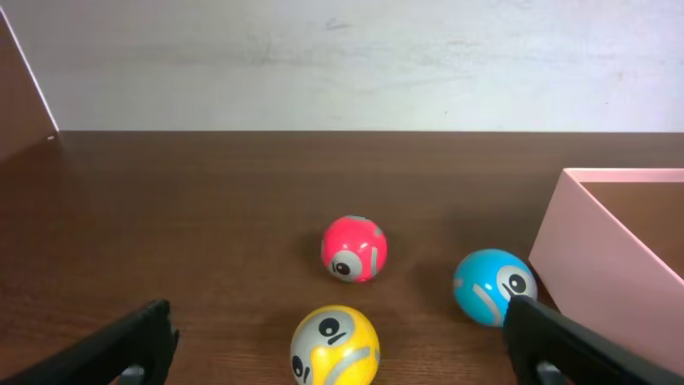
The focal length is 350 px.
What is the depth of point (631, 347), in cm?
20.2
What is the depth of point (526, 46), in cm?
53.4
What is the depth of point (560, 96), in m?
0.572
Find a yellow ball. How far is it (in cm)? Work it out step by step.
Position in the image: (336, 343)
Opposite edges: (291, 344), (378, 344)
Span in the image = 378 − 291 = 87 px
True span ≈ 5.4 cm
Distance = focal length × true span / span in the image = 350 × 5.4 / 87 = 21.7 cm
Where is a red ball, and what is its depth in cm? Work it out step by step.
Position in the image: (355, 242)
Opposite edges: (354, 216), (354, 281)
Span in the image = 281 − 216 = 65 px
True span ≈ 5.6 cm
Distance = focal length × true span / span in the image = 350 × 5.6 / 65 = 30.2 cm
